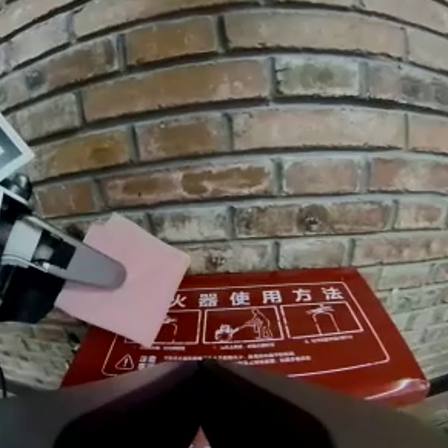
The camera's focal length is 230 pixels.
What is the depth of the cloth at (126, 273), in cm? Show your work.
True span ≈ 10.5 cm
Edge pixels: (101, 329), (146, 231)
Span in the image = √((146 - 101)² + (329 - 231)²) = 108 px
Depth = focal length × true span / span in the image = 230 × 10.5 / 108 = 22.4 cm
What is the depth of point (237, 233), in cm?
32.5
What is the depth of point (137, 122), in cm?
26.5
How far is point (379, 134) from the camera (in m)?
0.245
